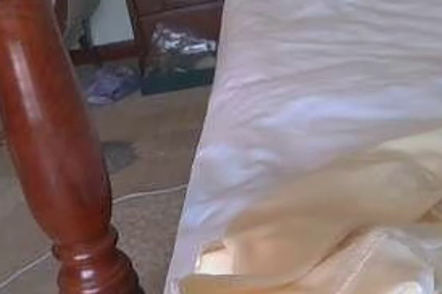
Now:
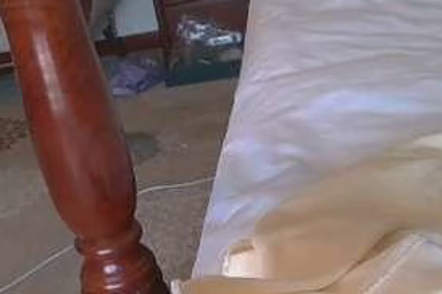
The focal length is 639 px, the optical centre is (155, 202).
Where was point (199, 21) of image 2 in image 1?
[174, 30]
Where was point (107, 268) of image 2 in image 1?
[84, 273]
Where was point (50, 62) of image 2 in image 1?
[26, 71]
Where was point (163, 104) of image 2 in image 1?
[139, 112]
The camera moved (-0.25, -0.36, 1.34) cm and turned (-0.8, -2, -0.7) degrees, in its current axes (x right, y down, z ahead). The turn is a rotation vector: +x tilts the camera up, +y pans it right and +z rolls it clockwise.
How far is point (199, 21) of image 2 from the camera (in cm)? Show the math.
In image 1: (174, 30)
Lens distortion: small
With the camera's turn undone = (174, 30) rotated by (0.8, 2, 0.7) degrees = (199, 20)
Parallax in y = 20 − 21 = -1 px, too small to triangulate
Depth by eye ≈ 312.3 cm
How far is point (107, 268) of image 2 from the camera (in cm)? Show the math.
In image 1: (84, 273)
Lens distortion: small
With the camera's turn undone = (84, 273) rotated by (0.8, 2, 0.7) degrees = (106, 263)
Parallax in y = 263 − 268 = -5 px, too small to triangulate
Depth by eye ≈ 72.7 cm
